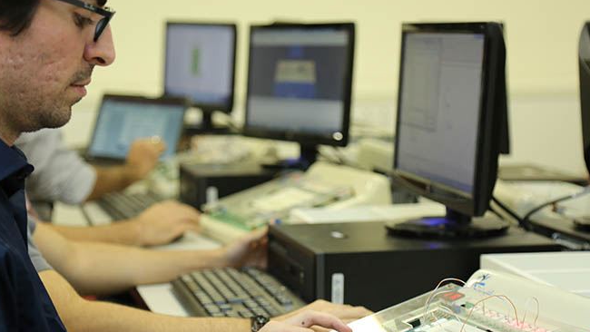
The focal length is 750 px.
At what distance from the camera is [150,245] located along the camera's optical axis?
2.01 metres

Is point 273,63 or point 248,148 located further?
point 248,148

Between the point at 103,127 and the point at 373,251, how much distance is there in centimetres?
202

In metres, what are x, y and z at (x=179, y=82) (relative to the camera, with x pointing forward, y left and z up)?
(3.45, 0.54, 0.39)

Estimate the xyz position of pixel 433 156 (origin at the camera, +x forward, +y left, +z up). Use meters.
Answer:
(1.56, -0.29, 0.02)

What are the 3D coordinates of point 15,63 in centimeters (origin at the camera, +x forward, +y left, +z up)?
(91, 34, 13)

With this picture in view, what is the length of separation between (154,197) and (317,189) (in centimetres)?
83

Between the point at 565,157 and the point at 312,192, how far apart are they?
11.4ft

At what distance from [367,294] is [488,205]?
0.28 m

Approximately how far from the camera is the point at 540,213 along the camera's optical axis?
71.7 inches

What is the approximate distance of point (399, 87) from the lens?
66.9 inches

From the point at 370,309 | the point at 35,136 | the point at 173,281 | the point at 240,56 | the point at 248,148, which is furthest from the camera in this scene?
the point at 240,56

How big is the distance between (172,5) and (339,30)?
81.3 inches

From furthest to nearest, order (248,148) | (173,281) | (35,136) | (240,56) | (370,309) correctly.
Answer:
(240,56) > (248,148) > (35,136) > (173,281) > (370,309)

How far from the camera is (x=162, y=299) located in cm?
161

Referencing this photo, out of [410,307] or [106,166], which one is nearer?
[410,307]

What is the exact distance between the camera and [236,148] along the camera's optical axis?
2998mm

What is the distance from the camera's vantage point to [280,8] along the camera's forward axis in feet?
14.2

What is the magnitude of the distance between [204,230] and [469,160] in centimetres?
90

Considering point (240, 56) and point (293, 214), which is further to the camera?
point (240, 56)

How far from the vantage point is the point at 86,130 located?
3964mm

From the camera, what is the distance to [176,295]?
1622 millimetres

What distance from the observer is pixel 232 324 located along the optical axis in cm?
131
